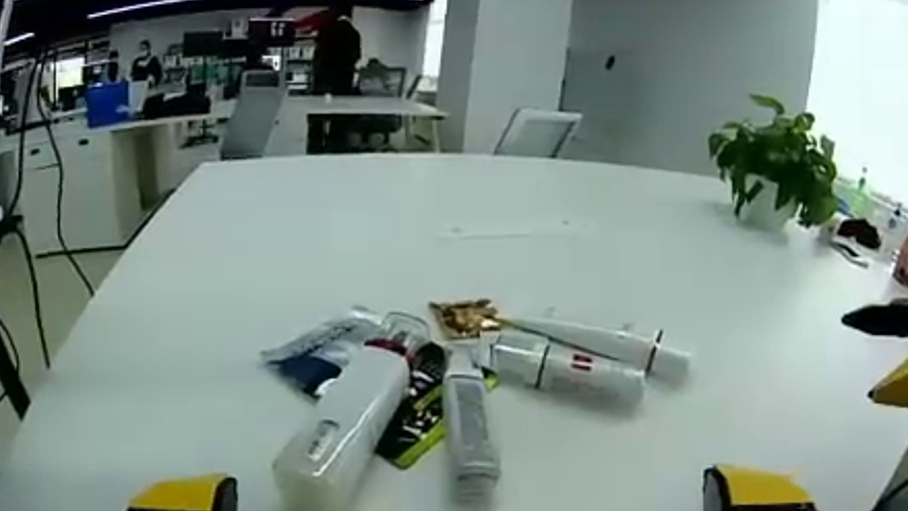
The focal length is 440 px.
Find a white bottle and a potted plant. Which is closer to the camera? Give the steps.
White bottle: at (532, 361), depth ≈ 33.3 cm
Potted plant: at (776, 166), depth ≈ 82.0 cm
Compare the depths: 33.3 < 82.0
Closer: white bottle
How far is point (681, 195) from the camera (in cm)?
111.3
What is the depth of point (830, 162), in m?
0.806
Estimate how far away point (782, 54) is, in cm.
191.1
